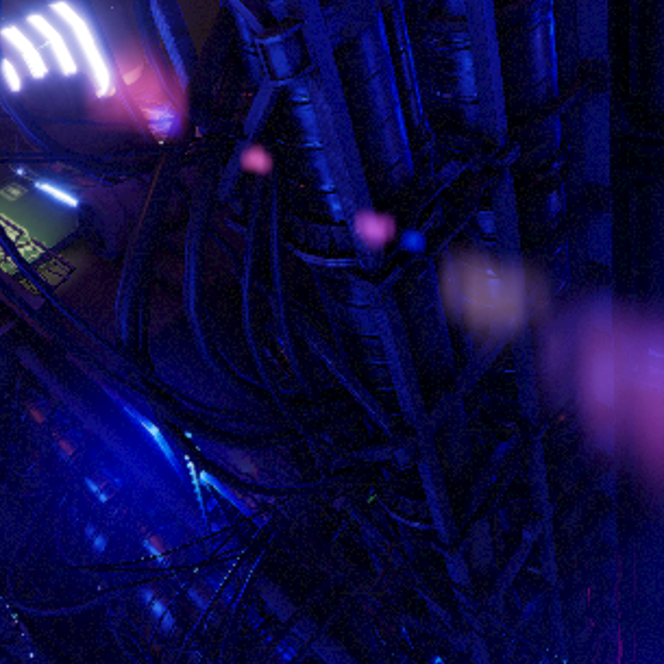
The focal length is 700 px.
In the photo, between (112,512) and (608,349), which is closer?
(608,349)

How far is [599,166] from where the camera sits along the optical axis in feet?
31.3

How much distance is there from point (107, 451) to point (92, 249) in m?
11.9

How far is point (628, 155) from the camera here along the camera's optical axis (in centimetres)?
956

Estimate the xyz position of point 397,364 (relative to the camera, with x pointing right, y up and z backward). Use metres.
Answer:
(0.66, -0.26, -7.49)

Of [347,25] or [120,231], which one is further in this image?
[120,231]

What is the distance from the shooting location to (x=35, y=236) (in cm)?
2745

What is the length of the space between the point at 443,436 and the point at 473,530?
2.49m

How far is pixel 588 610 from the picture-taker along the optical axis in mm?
17844

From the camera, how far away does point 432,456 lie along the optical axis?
28.7 ft

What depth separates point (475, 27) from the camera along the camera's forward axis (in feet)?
21.0

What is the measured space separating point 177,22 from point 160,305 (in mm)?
18288

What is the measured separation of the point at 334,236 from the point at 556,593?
10.4m

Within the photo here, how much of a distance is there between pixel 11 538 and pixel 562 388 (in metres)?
14.7

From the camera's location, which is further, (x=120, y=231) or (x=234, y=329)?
(x=234, y=329)

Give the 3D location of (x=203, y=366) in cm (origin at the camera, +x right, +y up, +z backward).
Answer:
(-454, -99, -2502)

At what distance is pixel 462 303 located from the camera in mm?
11106

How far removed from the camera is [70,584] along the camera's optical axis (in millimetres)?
22630

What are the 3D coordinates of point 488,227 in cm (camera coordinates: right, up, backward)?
(209, 146, -933)

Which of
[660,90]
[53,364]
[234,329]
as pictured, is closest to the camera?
[660,90]

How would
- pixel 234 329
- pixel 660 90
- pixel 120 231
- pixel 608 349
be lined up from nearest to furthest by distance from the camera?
pixel 660 90, pixel 608 349, pixel 120 231, pixel 234 329

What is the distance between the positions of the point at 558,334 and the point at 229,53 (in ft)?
23.6

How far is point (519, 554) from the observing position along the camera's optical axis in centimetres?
1251
